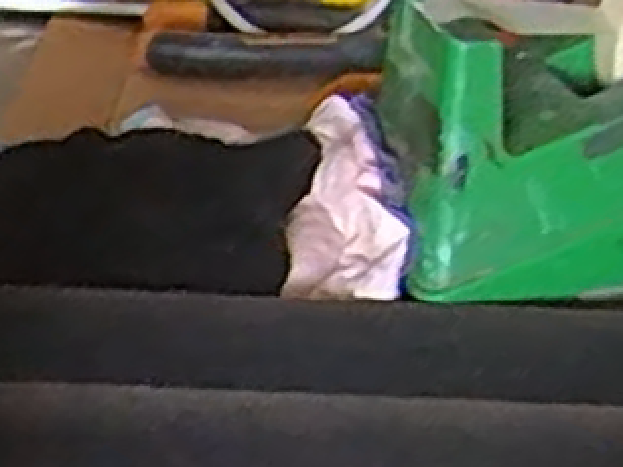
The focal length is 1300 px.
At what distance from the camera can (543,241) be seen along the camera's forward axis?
39.2cm

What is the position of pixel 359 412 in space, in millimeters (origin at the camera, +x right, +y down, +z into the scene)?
(13, 48, 346)

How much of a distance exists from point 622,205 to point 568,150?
0.99 inches

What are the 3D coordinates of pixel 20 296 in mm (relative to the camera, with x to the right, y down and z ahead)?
(-86, 19, 381)

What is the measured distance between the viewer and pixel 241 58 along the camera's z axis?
0.559 meters

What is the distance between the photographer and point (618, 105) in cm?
39.3

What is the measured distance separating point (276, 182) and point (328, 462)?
0.145 meters

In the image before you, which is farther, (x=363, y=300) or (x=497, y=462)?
(x=363, y=300)

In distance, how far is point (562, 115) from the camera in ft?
1.298

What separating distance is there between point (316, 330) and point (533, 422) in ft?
0.226

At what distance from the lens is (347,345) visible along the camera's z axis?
1.217ft

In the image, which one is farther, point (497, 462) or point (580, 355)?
point (580, 355)

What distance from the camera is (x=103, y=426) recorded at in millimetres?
341

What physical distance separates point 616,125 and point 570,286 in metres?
0.050

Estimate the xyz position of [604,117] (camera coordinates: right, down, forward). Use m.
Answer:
(0.086, -0.034, 0.391)

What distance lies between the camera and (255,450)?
1.096 feet

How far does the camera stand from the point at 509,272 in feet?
1.279

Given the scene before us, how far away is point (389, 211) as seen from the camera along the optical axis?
0.407 m

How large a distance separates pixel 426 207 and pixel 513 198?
0.085ft

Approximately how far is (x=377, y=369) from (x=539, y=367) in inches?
1.80
